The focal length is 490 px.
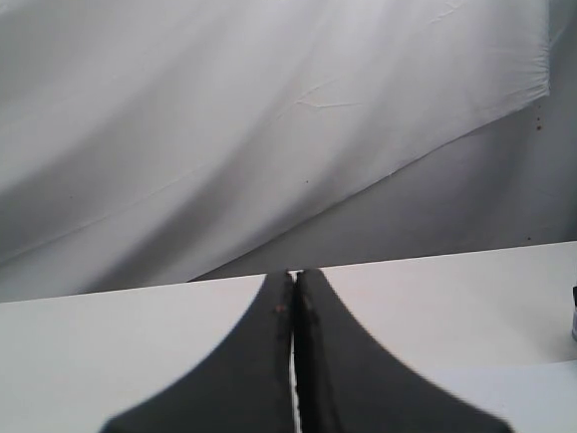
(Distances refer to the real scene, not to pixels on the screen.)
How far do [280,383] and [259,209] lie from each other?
863 millimetres

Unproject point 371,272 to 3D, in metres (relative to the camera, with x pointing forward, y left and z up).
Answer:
(0.715, -0.120, -0.081)

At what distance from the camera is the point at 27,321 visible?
2.165 feet

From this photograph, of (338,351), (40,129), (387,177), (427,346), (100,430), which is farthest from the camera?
(387,177)

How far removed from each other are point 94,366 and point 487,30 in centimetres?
89.0

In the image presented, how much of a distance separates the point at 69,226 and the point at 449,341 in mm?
648

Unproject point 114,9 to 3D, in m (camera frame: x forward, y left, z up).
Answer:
(0.755, 0.271, 0.322)

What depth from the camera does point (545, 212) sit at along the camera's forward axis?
1094 millimetres

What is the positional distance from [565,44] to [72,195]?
38.82 inches

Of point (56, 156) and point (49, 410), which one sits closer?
point (49, 410)

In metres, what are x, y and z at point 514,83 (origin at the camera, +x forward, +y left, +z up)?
(0.975, -0.452, 0.267)

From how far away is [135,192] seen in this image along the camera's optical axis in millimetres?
857

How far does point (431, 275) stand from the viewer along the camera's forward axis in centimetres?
69.8

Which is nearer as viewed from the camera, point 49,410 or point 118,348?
point 49,410

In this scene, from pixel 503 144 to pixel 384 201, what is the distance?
27.9 cm

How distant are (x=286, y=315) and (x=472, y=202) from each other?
1049 millimetres

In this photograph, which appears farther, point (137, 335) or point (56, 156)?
point (56, 156)

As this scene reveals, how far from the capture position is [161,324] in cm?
62.5

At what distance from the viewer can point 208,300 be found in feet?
2.22

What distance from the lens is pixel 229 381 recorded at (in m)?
0.07

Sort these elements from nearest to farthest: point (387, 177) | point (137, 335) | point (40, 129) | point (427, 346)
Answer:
1. point (427, 346)
2. point (137, 335)
3. point (40, 129)
4. point (387, 177)

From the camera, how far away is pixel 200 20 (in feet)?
2.55

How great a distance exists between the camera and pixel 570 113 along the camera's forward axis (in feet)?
3.37
